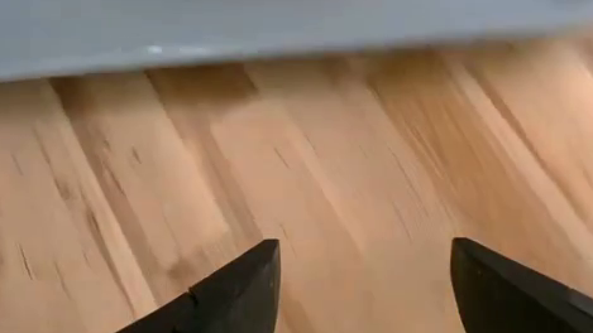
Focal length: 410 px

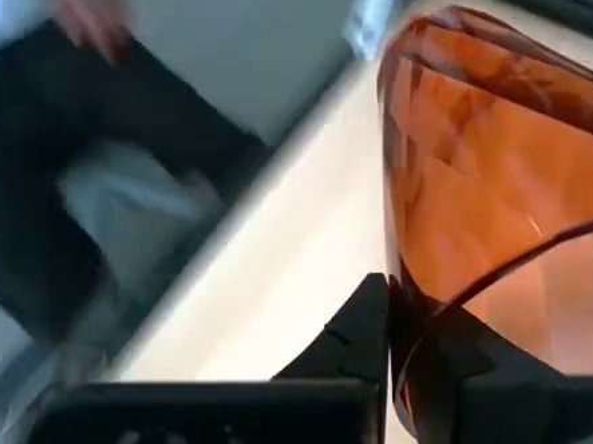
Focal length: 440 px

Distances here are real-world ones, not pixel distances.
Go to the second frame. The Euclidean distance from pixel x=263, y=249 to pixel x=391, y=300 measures 22 centimeters.
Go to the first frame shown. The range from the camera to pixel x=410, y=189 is 18 centimeters.
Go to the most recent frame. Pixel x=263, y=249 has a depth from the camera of 30 centimeters.
